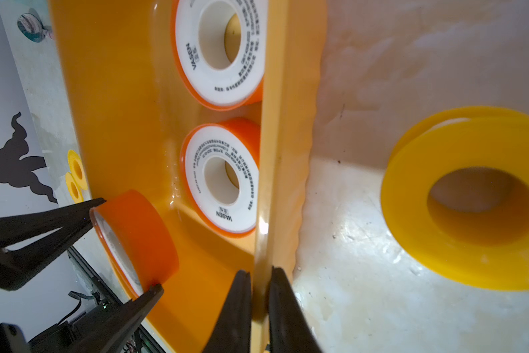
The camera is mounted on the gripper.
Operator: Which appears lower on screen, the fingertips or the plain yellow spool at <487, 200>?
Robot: The fingertips are lower in the picture.
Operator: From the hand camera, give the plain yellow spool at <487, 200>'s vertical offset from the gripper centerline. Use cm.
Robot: Looks like 3.2 cm up.
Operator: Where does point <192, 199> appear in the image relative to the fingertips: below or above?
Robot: Point <192, 199> appears above the fingertips in the image.
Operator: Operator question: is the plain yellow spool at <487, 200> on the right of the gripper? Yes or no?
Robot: Yes
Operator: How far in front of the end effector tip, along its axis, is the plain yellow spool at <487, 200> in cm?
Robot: 1.2 cm along the approach axis.
